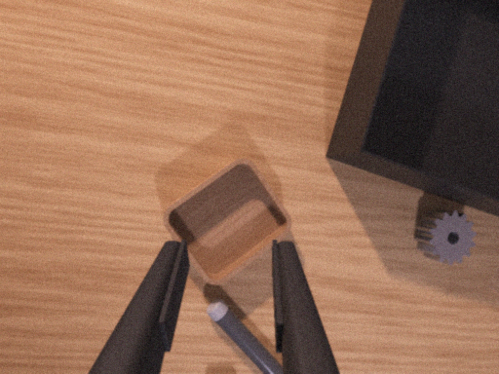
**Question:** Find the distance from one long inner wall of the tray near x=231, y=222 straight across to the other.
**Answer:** about 6.3 cm

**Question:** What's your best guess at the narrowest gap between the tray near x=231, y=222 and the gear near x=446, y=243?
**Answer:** about 12.1 cm

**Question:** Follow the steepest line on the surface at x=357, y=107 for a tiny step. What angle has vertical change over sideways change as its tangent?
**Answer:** about 90°

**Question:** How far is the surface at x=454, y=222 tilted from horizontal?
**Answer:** about 0°

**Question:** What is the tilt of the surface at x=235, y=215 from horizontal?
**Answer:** about 0°

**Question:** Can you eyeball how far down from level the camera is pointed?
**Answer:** about 79°

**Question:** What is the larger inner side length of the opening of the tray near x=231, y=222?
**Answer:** about 7.3 cm

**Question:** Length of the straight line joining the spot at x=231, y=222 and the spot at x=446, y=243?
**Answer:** about 18.4 cm

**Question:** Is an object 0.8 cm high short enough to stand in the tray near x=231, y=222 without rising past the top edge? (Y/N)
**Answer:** Y

